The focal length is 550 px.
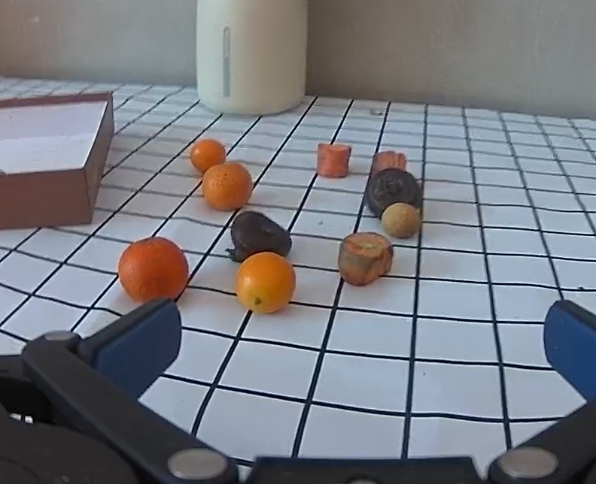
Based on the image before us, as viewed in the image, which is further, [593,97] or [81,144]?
[593,97]

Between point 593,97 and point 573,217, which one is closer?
point 573,217

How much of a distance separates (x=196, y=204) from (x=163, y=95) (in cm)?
33.0

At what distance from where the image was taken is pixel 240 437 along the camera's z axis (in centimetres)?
24.6

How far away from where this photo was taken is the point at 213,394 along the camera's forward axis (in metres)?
0.271

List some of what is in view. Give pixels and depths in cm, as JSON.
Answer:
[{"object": "cream jug", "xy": [255, 0], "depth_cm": 57.9}, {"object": "checked tablecloth", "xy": [567, 203], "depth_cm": 45.5}]

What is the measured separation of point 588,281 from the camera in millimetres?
347

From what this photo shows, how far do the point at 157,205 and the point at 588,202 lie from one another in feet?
1.226

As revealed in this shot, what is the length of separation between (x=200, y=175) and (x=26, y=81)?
49.0 centimetres

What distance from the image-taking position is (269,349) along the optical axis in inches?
11.83

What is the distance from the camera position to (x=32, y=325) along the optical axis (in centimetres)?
31.0

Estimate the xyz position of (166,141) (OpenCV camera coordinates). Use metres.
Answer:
(-0.141, -0.104, 0.580)

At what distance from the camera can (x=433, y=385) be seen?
0.901 ft

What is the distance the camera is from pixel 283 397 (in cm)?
27.0

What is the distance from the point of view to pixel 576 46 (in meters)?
0.634

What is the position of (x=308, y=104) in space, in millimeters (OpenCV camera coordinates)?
(12, -173, 696)

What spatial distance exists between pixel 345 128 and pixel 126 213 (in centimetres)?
27.9

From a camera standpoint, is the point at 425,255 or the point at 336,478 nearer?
the point at 336,478
